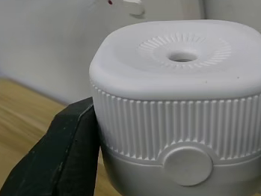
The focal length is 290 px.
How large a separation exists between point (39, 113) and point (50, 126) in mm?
423

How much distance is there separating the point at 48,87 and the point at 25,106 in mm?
48

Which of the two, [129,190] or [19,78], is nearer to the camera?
[129,190]

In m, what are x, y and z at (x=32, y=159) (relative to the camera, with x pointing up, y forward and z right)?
(-0.014, 0.069, -0.022)

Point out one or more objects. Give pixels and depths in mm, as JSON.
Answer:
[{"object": "mosquito repellent heater", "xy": [185, 106], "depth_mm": 70}]

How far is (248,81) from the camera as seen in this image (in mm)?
69

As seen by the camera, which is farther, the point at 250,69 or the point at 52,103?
the point at 52,103

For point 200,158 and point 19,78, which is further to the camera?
point 19,78

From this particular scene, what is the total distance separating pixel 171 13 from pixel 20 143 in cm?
33.1

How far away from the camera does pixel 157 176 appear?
8.0 cm

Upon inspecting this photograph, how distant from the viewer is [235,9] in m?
0.19

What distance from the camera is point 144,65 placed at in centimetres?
8.1

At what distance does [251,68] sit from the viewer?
73mm

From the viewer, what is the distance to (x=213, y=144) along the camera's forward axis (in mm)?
74

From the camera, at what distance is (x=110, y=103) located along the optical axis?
0.256 feet

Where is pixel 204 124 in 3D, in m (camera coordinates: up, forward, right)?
(-0.007, 0.072, 0.018)

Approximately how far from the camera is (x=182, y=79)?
0.231 ft

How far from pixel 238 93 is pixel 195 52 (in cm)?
2.6
